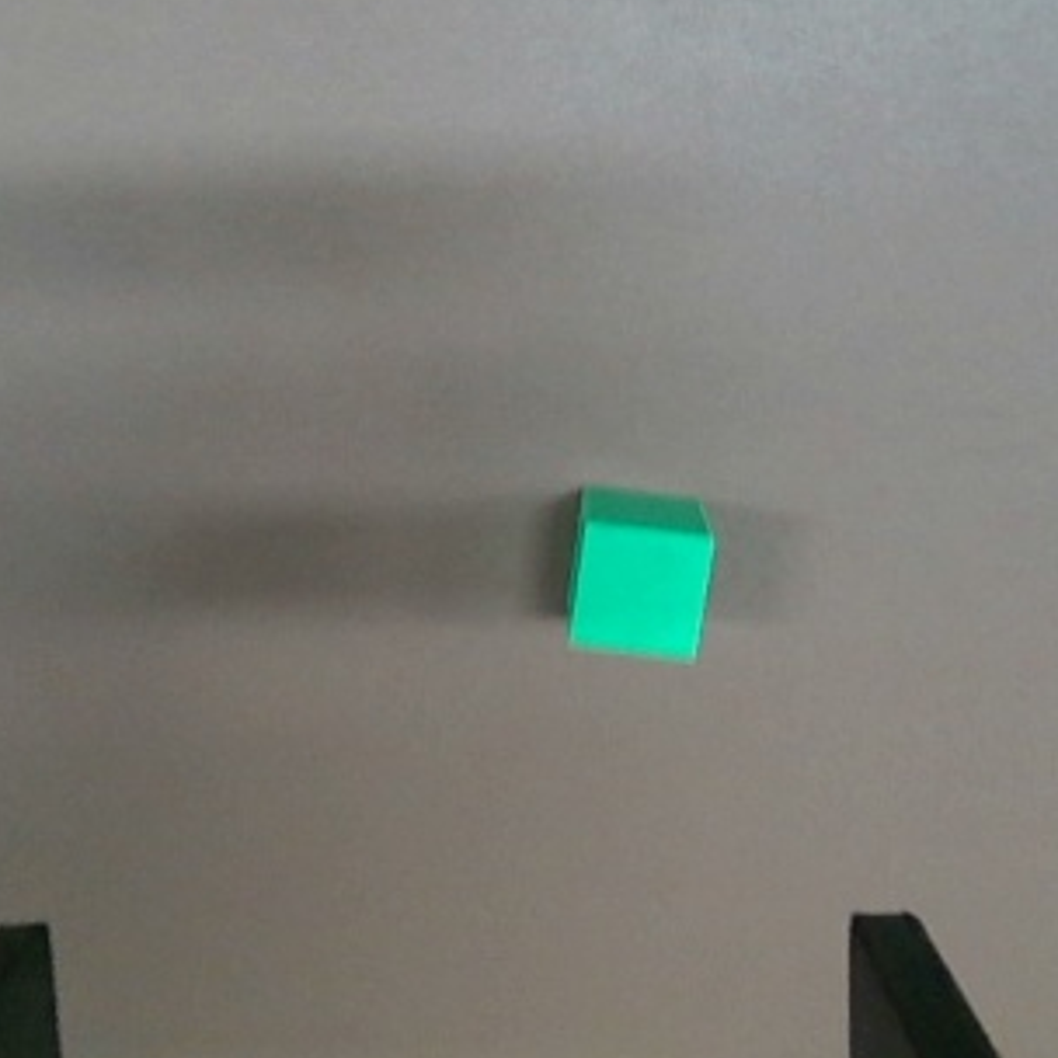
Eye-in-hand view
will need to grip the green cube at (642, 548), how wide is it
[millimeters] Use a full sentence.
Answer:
A gripper closing on the green cube at (642, 548) needs an opening of about 35 mm.
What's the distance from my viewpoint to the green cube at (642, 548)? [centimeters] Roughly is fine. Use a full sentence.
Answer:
The green cube at (642, 548) appears at a camera distance of 36 cm.
